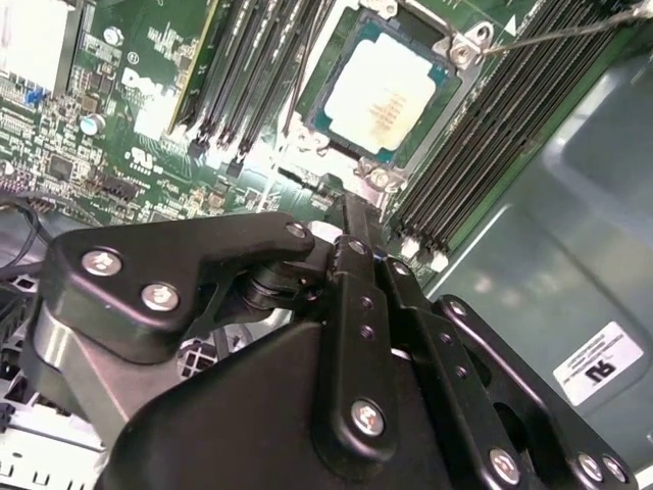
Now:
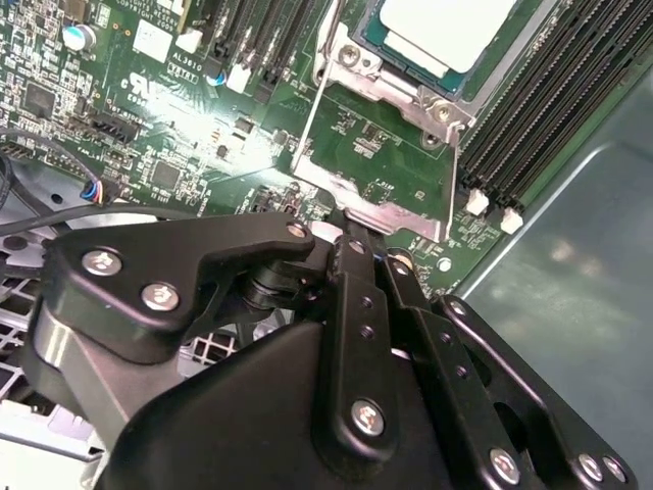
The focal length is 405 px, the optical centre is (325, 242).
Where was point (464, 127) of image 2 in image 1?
[398, 189]
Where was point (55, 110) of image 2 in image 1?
[73, 175]
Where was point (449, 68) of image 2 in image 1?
[382, 147]
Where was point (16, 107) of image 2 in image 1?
[42, 173]
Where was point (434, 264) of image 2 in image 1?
hidden
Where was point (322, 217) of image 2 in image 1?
hidden
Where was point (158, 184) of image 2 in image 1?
hidden
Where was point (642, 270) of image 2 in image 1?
[519, 309]
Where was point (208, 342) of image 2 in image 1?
[198, 354]
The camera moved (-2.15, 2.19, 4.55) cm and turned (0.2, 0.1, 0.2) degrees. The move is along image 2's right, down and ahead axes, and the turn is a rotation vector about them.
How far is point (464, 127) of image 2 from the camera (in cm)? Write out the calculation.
Same point in image 1: (398, 189)
Lens distortion: small
Corrected for the turn = (398, 189) rotated by (-0.2, -0.1, -0.2) degrees = (397, 190)
Disparity in x = 397 - 464 = -67 px
Pixels from centre = 397 - 325 = 72 px
Depth = (focal length * move right - pixels from centre * move ahead) / disparity = (405 * (-2.15) - 72 * 4.55) / (-67) = (-870.75 - 327.6) / (-67) = -1198.35 / (-67) = 17.9 cm
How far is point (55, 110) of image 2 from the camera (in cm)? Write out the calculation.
Same point in image 1: (73, 175)
Lens distortion: small
Corrected for the turn = (73, 175) rotated by (-0.2, -0.1, -0.2) degrees = (72, 177)
Disparity in y = 177 - 110 = 67 px
Pixels from centre = 177 - 242 = -65 px
Depth = (focal length * move down - pixels from centre * move ahead) / disparity = (405 * 2.19 - (-65) * 4.55) / 67 = (886.95 - (-295.75)) / 67 = 1182.7 / 67 = 17.7 cm
